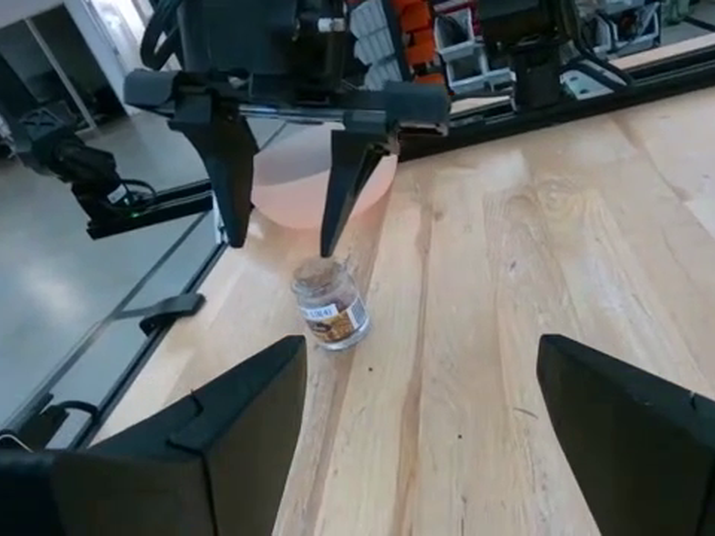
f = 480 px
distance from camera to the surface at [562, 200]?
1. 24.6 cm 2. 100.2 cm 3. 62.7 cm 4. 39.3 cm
4. 39.3 cm
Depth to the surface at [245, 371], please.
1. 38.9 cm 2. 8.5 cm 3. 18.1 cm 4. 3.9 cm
2. 8.5 cm
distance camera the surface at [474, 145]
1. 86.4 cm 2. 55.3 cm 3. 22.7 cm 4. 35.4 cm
2. 55.3 cm
